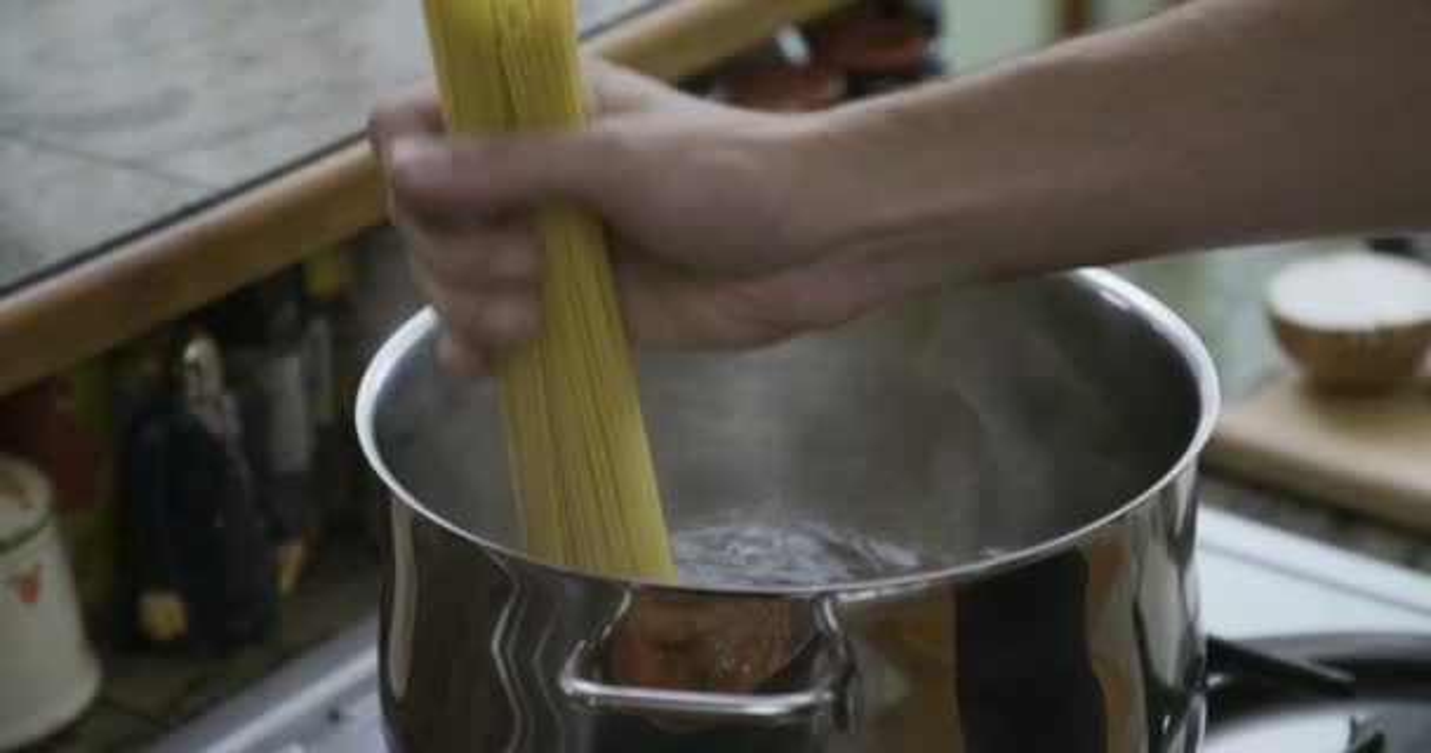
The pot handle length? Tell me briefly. About 3.0 inches, I think.
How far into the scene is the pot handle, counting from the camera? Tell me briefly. Looks like 32.5 inches.
